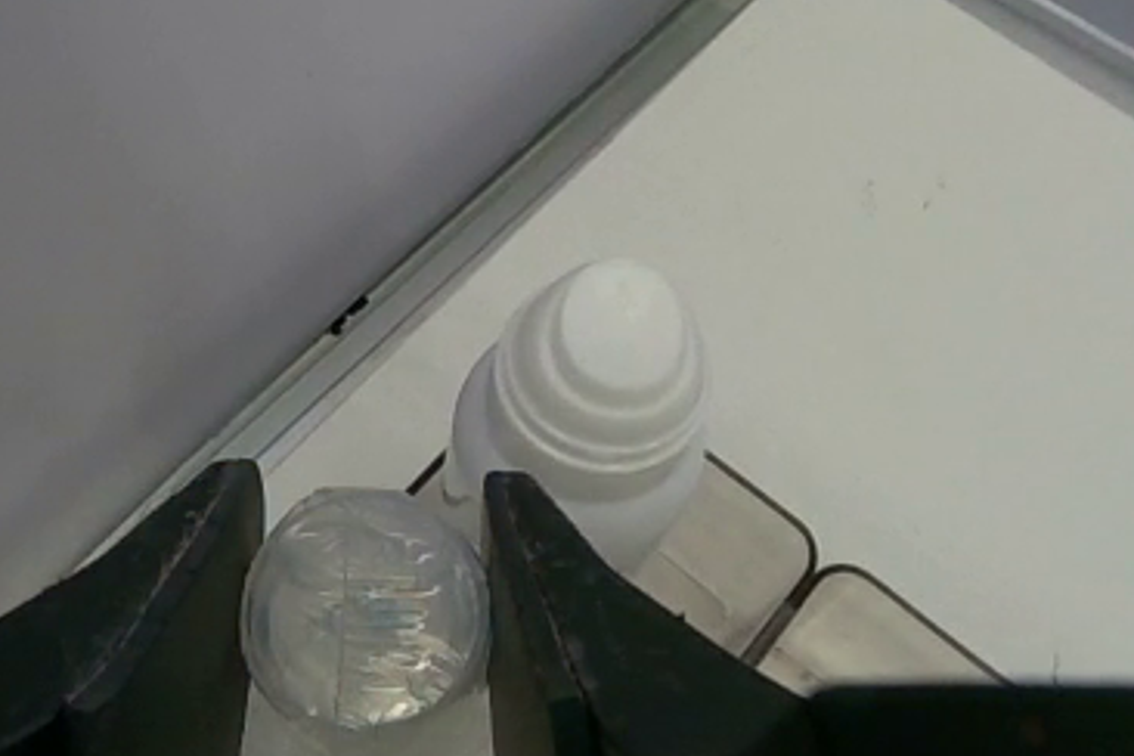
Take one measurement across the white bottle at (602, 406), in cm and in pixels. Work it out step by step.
True size ≈ 3.8 cm
Opposite edges: (480, 356), (704, 448)
Apparent size = √((704 − 480)² + (448 − 356)²) = 242 px
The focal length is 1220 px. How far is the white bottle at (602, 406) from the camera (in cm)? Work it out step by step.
Depth = focal length × true size ÷ apparent size = 1220 × 3.8 ÷ 242 = 19.2 cm
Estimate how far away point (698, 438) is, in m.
0.194
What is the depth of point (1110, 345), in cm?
36.9
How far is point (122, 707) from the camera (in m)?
0.085
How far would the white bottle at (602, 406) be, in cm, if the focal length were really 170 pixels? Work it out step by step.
Depth = focal length × true size ÷ apparent size = 170 × 3.8 ÷ 242 = 2.7 cm
